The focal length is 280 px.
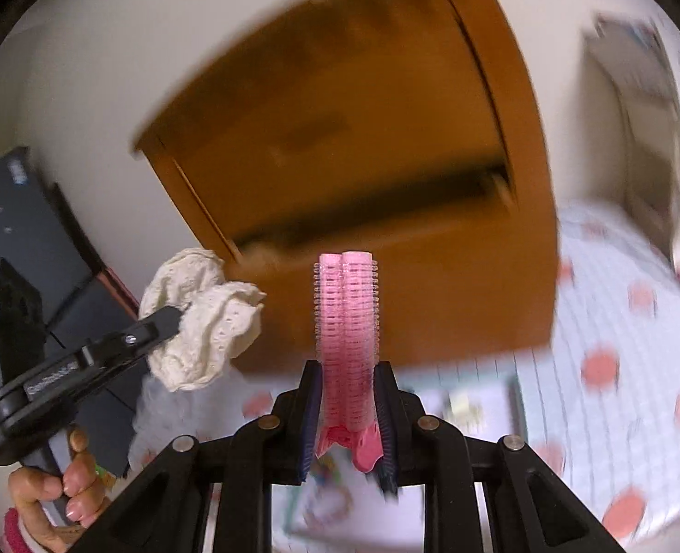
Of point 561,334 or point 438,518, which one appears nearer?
point 438,518

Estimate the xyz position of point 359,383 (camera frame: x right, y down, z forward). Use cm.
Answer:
(0.8, 4.4, 11.3)

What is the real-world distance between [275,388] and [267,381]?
0.018 metres

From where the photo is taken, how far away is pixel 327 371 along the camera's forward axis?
0.114 m

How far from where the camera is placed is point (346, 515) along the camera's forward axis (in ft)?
0.830

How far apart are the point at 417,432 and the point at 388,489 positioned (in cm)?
30.0

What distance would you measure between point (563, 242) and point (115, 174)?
3.782ft

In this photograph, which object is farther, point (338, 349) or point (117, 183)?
point (117, 183)

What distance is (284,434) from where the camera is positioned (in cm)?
7.1

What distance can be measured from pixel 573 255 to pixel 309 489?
0.629m

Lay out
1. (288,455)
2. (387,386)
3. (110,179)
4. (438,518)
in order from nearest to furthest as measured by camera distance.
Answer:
1. (438,518)
2. (288,455)
3. (387,386)
4. (110,179)

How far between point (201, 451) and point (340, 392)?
0.065m

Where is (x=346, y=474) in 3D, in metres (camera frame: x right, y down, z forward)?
(0.009, 0.249, 0.298)

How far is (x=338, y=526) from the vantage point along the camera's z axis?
0.796 ft

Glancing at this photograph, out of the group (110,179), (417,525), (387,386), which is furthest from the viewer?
(110,179)

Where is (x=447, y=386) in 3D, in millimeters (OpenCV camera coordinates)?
(145, 147, 346)

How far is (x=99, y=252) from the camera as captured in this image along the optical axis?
700 mm

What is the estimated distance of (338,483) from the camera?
289 mm

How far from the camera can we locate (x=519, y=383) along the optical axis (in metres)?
0.309

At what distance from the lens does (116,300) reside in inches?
31.63

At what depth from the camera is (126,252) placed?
73.0 cm

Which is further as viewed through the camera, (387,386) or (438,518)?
(387,386)

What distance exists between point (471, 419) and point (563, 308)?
0.257 m
